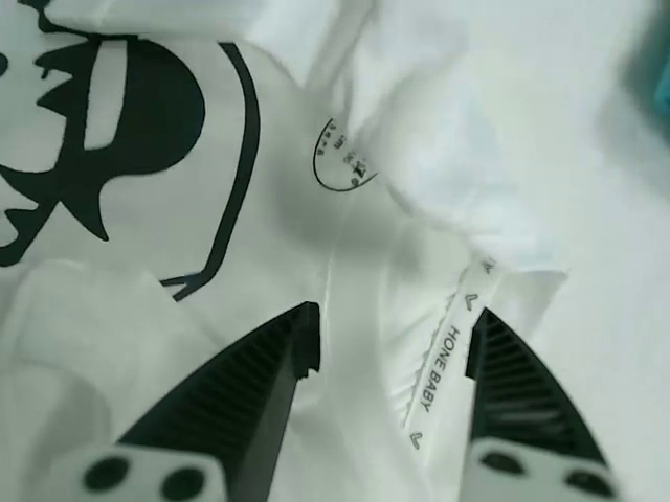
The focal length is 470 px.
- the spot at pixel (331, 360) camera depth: 15.7 centimetres
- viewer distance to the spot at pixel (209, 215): 15.0 centimetres
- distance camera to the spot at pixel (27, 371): 15.6 centimetres
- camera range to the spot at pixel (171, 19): 14.2 centimetres
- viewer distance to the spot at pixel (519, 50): 14.6 centimetres
